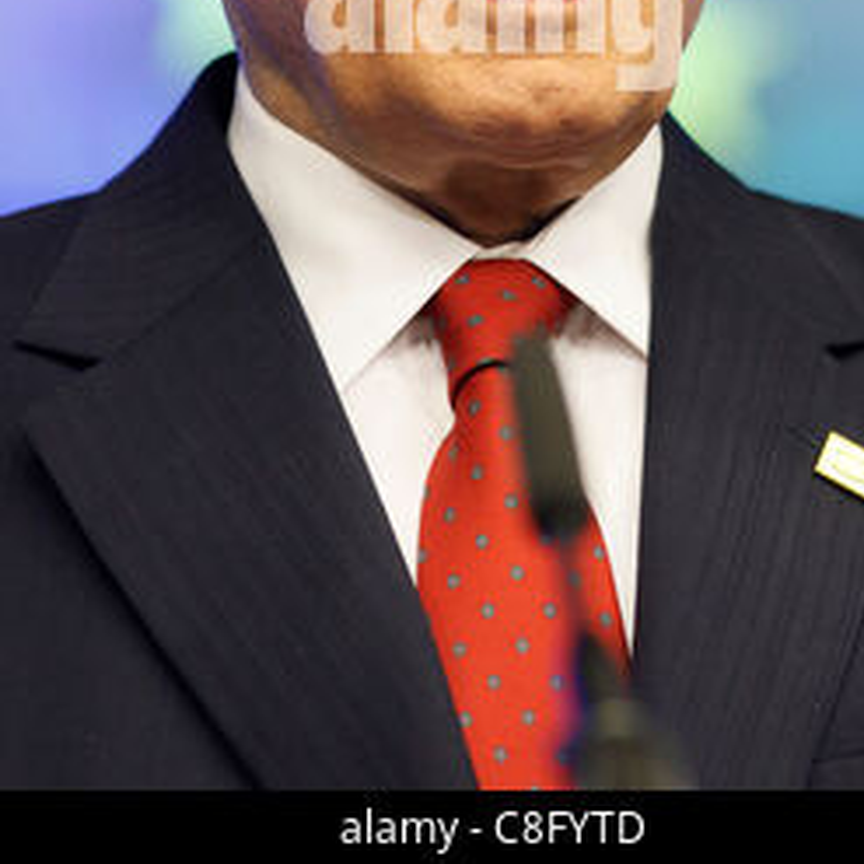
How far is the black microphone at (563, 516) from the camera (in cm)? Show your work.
Edges: (517, 340), (660, 789)
Physical span across the view ≈ 11.1 cm
Span in the image = √((660 - 517)² + (789 - 340)²) = 471 px
Focal length ≈ 8270 px
Depth = focal length · physical span / span in the image = 8270 · 11.1 / 471 = 194.9 cm
